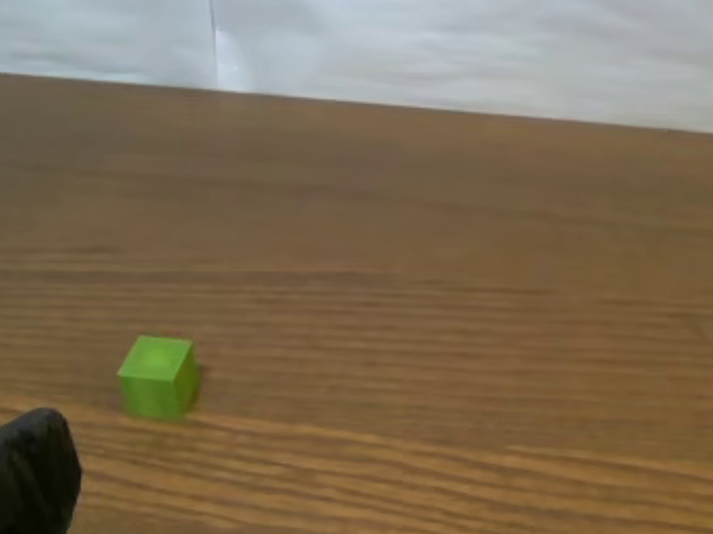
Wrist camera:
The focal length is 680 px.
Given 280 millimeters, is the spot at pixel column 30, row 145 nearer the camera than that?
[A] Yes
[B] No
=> B
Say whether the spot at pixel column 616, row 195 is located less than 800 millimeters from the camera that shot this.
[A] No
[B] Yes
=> B
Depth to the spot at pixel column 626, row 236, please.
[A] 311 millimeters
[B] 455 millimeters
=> B
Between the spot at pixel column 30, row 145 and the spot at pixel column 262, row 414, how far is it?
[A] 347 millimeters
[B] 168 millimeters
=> A
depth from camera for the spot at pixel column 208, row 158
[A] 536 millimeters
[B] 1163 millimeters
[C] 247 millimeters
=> A
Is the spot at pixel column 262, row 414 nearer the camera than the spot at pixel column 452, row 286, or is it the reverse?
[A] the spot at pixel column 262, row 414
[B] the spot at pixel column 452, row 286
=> A
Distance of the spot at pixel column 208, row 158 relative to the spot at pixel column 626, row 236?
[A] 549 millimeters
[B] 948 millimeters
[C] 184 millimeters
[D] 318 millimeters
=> D
